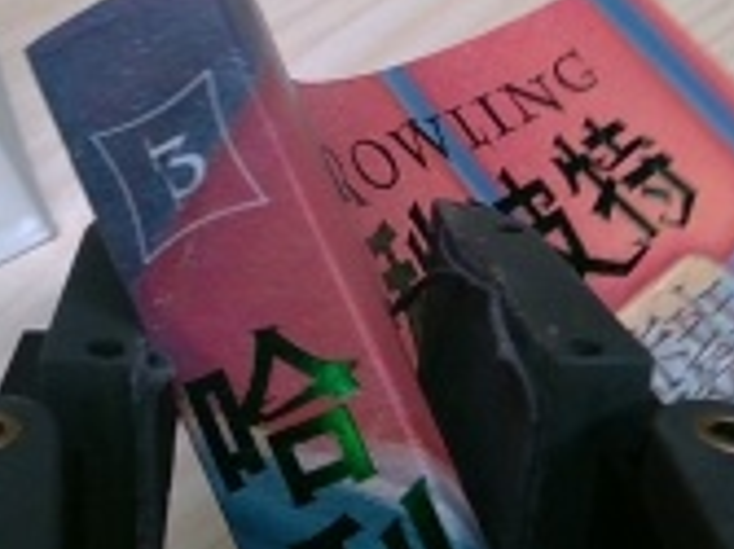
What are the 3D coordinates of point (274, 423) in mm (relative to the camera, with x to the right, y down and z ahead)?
(-8, 13, 83)

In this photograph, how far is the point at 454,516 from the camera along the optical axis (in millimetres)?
82

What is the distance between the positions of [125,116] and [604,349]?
48 millimetres

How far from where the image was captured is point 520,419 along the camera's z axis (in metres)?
0.08

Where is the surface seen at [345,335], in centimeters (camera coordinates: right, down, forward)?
(-0.2, 0.5, 8.3)

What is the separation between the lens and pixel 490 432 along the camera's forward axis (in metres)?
0.09

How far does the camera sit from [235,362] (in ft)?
0.27

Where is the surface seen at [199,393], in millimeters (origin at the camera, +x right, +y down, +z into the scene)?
(-15, 10, 83)

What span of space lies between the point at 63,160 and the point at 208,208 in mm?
161

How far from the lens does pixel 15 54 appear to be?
24.4cm

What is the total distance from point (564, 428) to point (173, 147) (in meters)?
0.04

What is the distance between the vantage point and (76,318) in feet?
0.27

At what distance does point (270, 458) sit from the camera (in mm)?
82

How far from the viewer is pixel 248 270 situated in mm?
85

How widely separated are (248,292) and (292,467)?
16 millimetres

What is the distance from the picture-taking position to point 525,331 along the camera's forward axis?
86 millimetres
